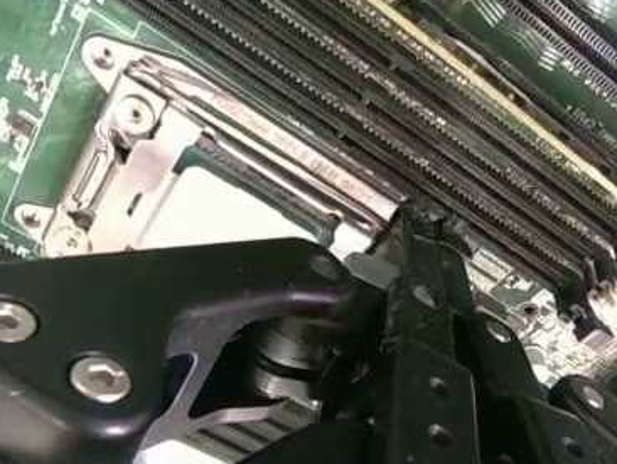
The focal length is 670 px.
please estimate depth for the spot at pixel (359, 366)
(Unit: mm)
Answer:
109 millimeters
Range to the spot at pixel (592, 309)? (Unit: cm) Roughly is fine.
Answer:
16 centimeters
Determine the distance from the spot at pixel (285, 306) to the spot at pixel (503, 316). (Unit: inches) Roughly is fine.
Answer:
4 inches
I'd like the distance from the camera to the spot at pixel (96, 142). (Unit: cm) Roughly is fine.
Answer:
17 centimeters
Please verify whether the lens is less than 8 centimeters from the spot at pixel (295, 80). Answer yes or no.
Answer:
no
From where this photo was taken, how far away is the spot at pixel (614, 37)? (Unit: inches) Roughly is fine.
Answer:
5 inches
